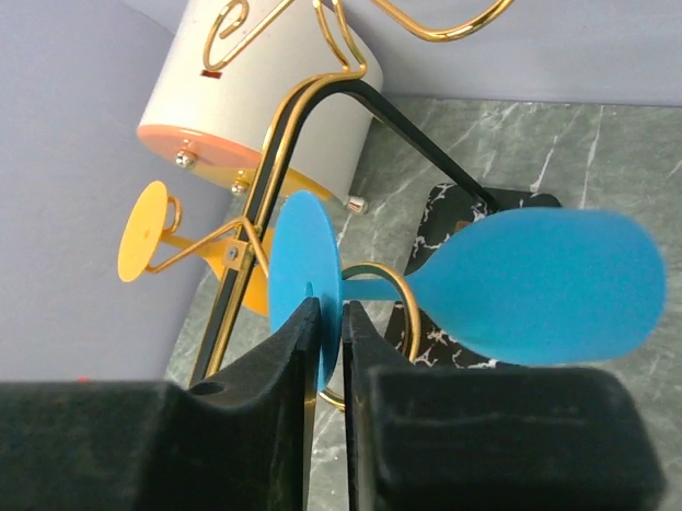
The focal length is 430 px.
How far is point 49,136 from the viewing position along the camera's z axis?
1.927 ft

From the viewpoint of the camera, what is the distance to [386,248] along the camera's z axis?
0.52 metres

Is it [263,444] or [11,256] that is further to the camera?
[11,256]

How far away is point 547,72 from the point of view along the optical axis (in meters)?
0.40

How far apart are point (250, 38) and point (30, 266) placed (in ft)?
1.75

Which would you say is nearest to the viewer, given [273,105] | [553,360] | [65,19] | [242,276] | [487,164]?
[553,360]

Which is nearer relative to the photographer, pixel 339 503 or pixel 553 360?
pixel 553 360

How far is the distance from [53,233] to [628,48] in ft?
2.34

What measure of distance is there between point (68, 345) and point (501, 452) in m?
0.79

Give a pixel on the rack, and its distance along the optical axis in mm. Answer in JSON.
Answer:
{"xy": [286, 149], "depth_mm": 231}

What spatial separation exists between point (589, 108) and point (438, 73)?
0.16 meters

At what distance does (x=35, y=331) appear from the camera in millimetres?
637

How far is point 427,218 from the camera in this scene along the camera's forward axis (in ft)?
1.55

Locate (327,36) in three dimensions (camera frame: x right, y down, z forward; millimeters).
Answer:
(-8, -130, 253)

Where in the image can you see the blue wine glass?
[539,286]

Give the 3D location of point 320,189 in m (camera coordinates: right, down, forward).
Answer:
(-0.022, -0.069, 0.453)

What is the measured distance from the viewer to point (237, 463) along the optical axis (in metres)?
0.06

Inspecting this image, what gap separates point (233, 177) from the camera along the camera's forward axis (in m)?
0.50

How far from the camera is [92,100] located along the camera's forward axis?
2.001 ft
